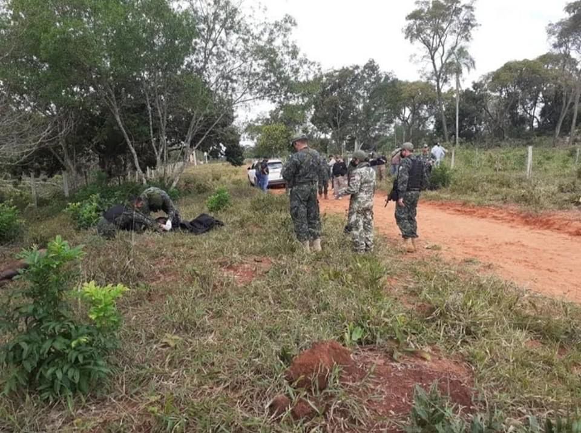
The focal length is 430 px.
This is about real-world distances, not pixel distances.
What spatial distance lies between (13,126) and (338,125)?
87.1 feet

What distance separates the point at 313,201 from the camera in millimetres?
5812

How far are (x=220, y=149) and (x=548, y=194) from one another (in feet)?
47.3

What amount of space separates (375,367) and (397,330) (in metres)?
0.46

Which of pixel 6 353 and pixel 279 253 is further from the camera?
pixel 279 253

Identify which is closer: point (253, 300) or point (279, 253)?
point (253, 300)

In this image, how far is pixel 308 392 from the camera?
8.14ft

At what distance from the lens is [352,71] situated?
32500 millimetres

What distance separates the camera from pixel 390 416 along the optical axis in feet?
7.73

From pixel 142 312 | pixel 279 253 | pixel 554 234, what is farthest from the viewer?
pixel 554 234

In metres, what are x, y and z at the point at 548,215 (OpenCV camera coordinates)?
(5.17, -0.02, 8.63)

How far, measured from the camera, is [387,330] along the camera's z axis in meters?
3.18

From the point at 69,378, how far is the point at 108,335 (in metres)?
0.36

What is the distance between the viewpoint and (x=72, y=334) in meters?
2.40

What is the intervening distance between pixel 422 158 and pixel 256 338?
4264 millimetres

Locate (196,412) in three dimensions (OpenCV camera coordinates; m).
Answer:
(-0.51, 1.07, 2.35)

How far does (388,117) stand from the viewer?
37.9m

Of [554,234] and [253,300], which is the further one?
[554,234]

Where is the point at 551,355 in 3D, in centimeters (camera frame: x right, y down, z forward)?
(179, 95, 295)

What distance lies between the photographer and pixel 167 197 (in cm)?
730

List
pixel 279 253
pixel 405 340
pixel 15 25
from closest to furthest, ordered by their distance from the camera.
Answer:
pixel 405 340 → pixel 279 253 → pixel 15 25

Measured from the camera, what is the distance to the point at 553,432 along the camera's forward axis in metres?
2.08

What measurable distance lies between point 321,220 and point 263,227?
130 centimetres
